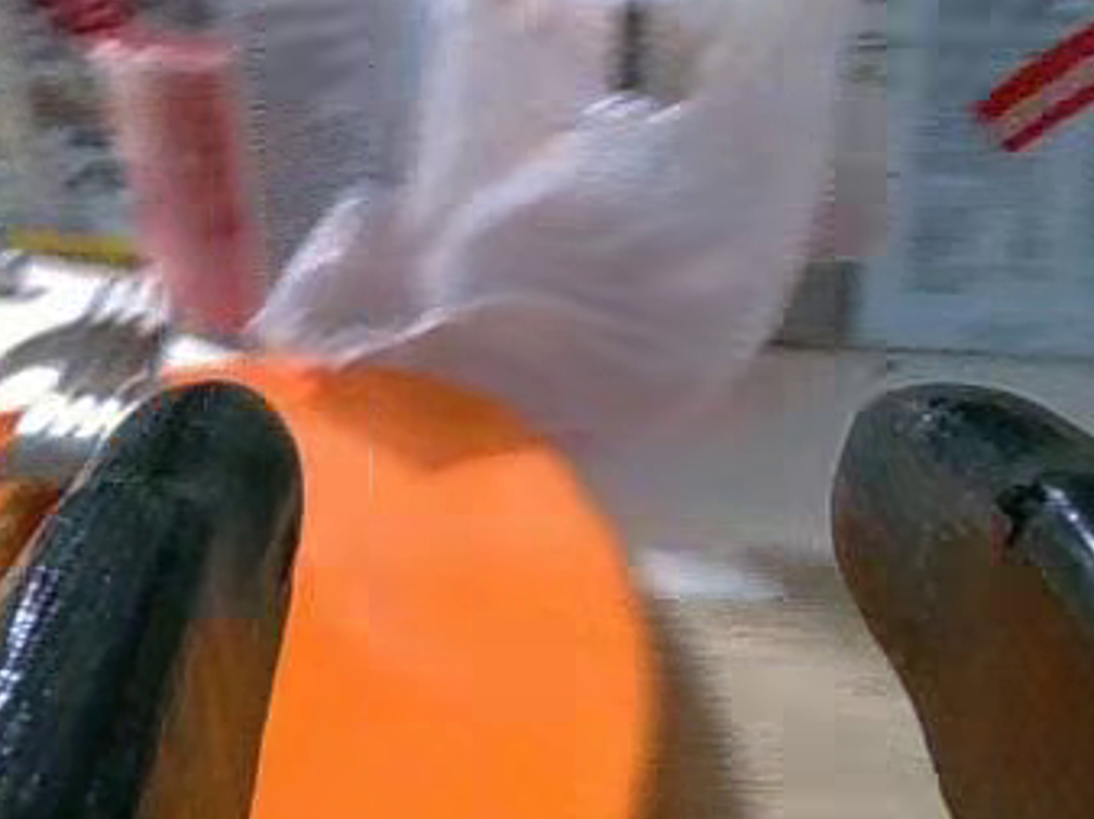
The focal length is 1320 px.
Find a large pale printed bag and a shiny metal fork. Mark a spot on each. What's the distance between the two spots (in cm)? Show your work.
Large pale printed bag: pixel (584, 254), depth ≈ 25.4 cm
Shiny metal fork: pixel (72, 377), depth ≈ 29.4 cm
Difference across the image ≈ 11.3 cm
Depth difference = 29.4 - 25.4 = 4.0 cm
Total distance = sqrt(difference across the image^2 + depth difference^2) = sqrt(11.3^2 + 4.0^2) = 12.0 cm
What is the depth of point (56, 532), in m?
0.072
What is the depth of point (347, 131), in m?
0.285
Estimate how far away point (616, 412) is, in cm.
27.1
